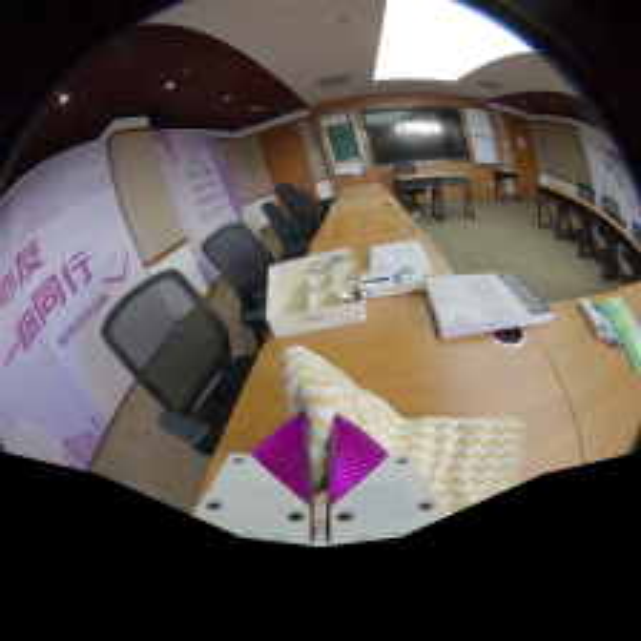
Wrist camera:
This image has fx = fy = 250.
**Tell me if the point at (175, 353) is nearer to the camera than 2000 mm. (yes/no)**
Yes.

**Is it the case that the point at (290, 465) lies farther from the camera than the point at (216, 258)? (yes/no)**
No.

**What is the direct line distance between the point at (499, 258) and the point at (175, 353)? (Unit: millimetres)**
The 3D distance between the point at (499, 258) and the point at (175, 353) comes to 2827 mm.

